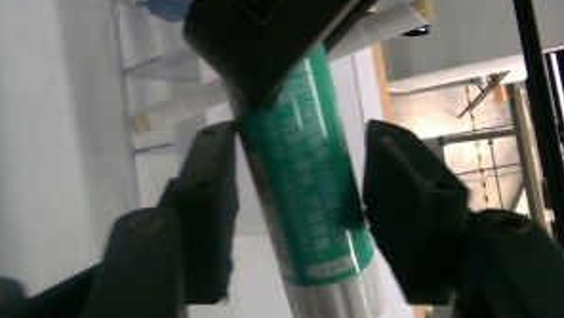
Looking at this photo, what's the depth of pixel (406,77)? 5.9 ft
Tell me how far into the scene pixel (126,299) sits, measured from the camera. 0.2 ft
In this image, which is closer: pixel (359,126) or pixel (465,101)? pixel (359,126)
